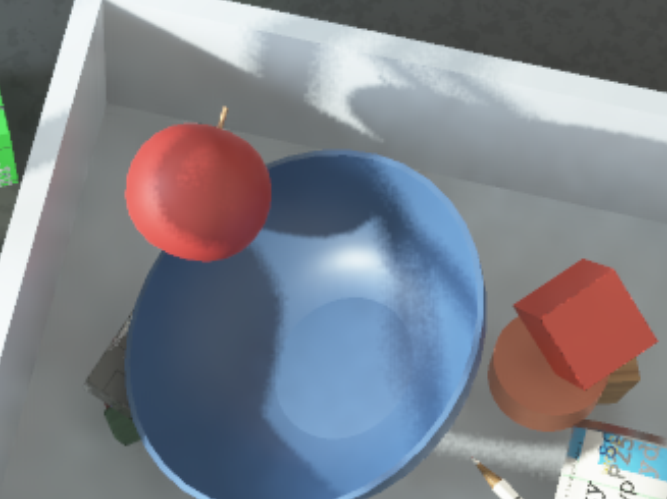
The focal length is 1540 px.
**Depth reading at the block at pixel (586, 322), in millimetres?**
728

**Give me the depth of the bowl at pixel (311, 343). [millimetres]**
778

**the depth at the surface at (9, 489), in millimetres?**
786

**Can you measure the block at pixel (586, 322) to the bowl at pixel (311, 343), in millimetres?**
138

